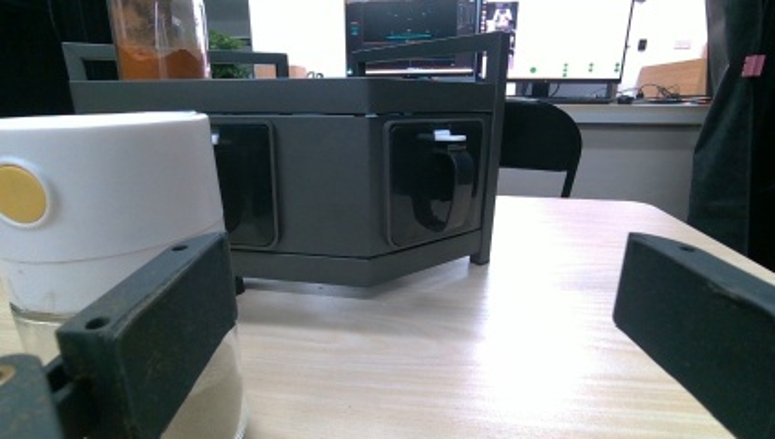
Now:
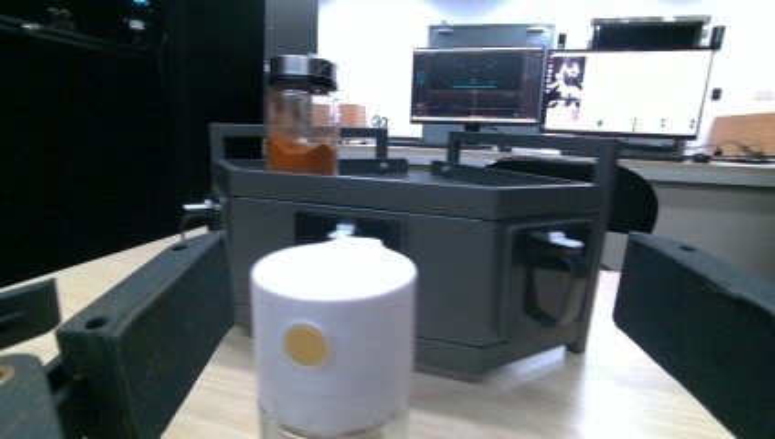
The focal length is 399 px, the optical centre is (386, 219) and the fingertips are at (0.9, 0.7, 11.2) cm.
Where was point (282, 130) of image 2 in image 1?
[128, 31]
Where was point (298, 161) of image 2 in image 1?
[153, 68]
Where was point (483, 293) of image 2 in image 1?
[365, 198]
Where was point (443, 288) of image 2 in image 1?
[319, 195]
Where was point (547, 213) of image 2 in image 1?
[430, 109]
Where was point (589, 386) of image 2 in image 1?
[491, 292]
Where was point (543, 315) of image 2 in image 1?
[437, 222]
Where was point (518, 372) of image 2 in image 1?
[416, 285]
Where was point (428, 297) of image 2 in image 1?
[306, 208]
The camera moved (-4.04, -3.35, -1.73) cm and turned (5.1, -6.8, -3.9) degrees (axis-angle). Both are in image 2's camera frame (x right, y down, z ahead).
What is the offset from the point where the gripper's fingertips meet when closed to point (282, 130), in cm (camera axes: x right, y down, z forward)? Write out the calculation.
Same point in image 1: (128, 31)
Lens distortion: small
Corrected for the turn = (128, 31) rotated by (-5.1, 6.8, 3.9) degrees = (209, 69)
Disparity in x = 209 − 282 = -73 px
Pixels from centre = 209 − 386 = -177 px
Depth = (focal length × move right − pixels from centre × move ahead) ÷ disparity = (399 × (-4.04) − (-177) × (-1.73)) ÷ (-73) = (-1611.96 − 306.21) ÷ (-73) = -1918.17 ÷ (-73) = 26.3 cm
Right of the camera = (x − centre x) × depth ÷ focal length = (282 − 386) × 26.3 ÷ 399 = -6.9 cm
Down from the camera = (y − centre y) × depth ÷ focal length = (130 − 219) × 26.3 ÷ 399 = -5.9 cm
Offset = (right, down, depth) − fingertips = (-6.9, -5.9, 26.3) − (0.9, 0.7, 11.2) = (-7.8, -6.6, 15.1) cm
If I closed now, would that point be between the fingertips? no
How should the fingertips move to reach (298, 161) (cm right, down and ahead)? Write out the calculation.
Same point in image 1: (153, 68)
Lens distortion: small
Corrected for the turn = (153, 68) rotated by (-5.1, 6.8, 3.9) degrees = (227, 102)
Disparity in x = 227 − 298 = -71 px
Pixels from centre = 227 − 386 = -159 px
Depth = (focal length × move right − pixels from centre × move ahead) ÷ disparity = (399 × (-4.04) − (-159) × (-1.73)) ÷ (-71) = (-1611.96 − 275.07) ÷ (-71) = -1887.03 ÷ (-71) = 26.6 cm
Right of the camera = (x − centre x) × depth ÷ focal length = (298 − 386) × 26.6 ÷ 399 = -5.9 cm
Down from the camera = (y − centre y) × depth ÷ focal length = (161 − 219) × 26.6 ÷ 399 = -3.9 cm
Offset = (right, down, depth) − fingertips = (-5.9, -3.9, 26.6) − (0.9, 0.7, 11.2) = (-6.8, -4.6, 15.4) cm
If I closed now, would that point be between the fingertips? no
